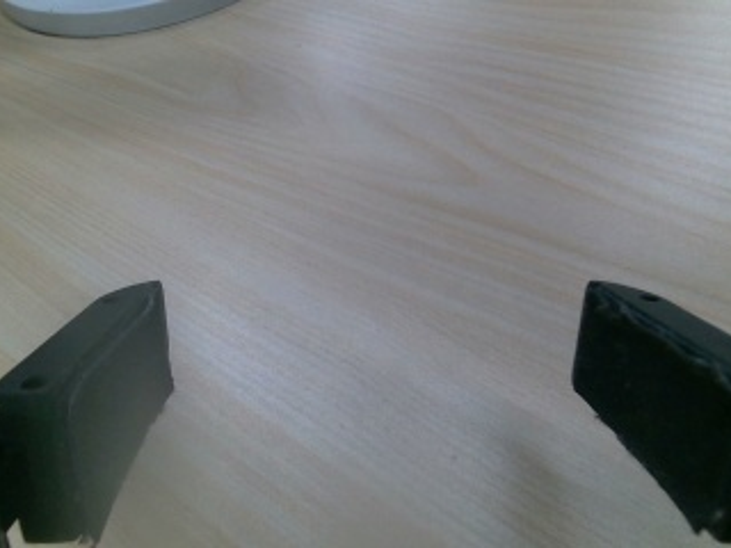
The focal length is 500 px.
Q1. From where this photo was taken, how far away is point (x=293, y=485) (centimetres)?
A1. It's about 12.2 cm away.

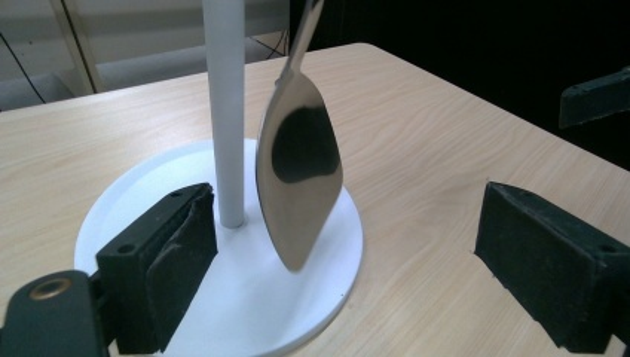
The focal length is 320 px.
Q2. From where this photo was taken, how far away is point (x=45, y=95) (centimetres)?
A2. It's about 128.2 cm away.

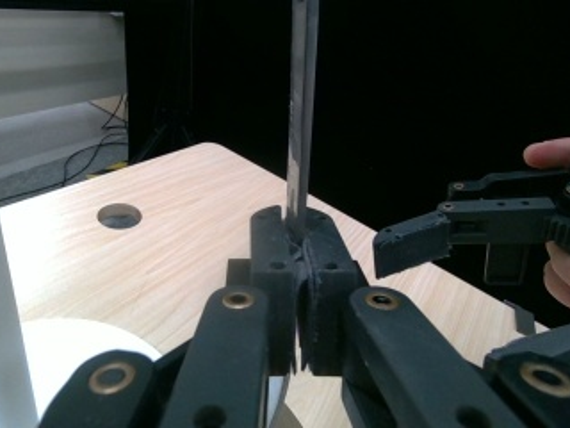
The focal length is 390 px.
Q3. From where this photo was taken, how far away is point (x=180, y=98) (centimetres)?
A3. It's about 138.5 cm away.

